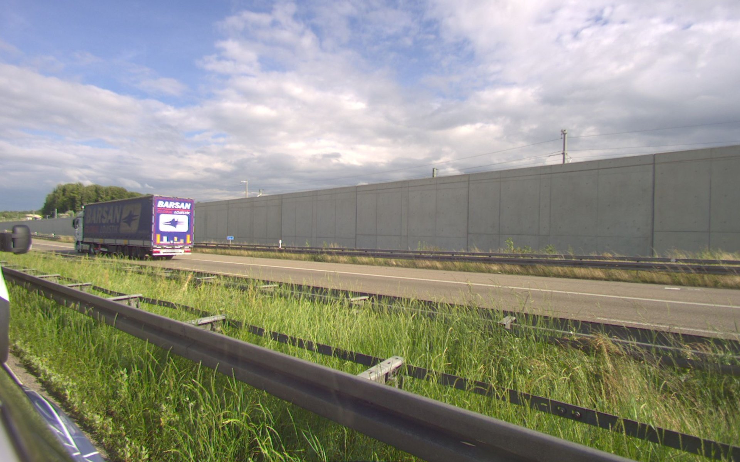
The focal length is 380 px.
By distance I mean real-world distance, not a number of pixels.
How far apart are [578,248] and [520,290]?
40.1 feet

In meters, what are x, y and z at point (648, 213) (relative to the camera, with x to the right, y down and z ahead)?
(14.49, -0.79, 19.56)

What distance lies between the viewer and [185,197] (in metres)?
22.5

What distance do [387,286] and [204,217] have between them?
1523 cm

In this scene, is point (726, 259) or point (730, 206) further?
point (730, 206)

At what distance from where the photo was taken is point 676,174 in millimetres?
18882

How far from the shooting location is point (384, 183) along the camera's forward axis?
99.9ft

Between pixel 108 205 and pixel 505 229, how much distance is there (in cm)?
2824

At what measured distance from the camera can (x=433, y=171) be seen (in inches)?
2591

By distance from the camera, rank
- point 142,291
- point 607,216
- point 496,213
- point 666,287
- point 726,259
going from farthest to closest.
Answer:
point 496,213, point 607,216, point 726,259, point 666,287, point 142,291

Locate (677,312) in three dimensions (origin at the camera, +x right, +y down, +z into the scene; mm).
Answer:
(6653, 1715, 8176)

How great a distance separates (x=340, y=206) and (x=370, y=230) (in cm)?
390

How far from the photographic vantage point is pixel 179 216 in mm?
22163

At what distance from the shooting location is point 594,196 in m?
21.1

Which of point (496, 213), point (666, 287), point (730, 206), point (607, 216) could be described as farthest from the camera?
point (496, 213)

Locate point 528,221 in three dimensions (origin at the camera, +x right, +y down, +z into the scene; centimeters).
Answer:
(999, -48, 2332)

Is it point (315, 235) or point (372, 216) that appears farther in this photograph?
point (315, 235)

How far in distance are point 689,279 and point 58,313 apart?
18.0m

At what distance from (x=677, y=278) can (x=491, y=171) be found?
12.5 meters

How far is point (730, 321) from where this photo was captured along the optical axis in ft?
23.7

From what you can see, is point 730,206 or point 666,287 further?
point 730,206

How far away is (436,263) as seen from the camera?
2020 centimetres

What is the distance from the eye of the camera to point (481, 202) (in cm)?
2526
